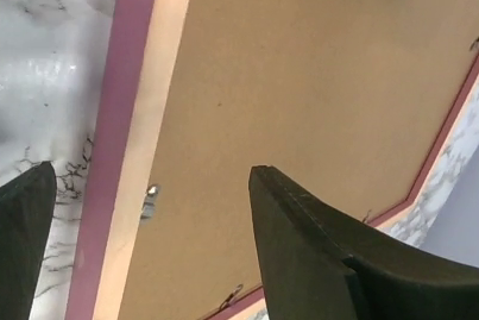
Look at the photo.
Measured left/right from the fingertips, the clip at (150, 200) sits 5 millimetres left.
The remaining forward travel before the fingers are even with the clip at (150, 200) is 24 millimetres.
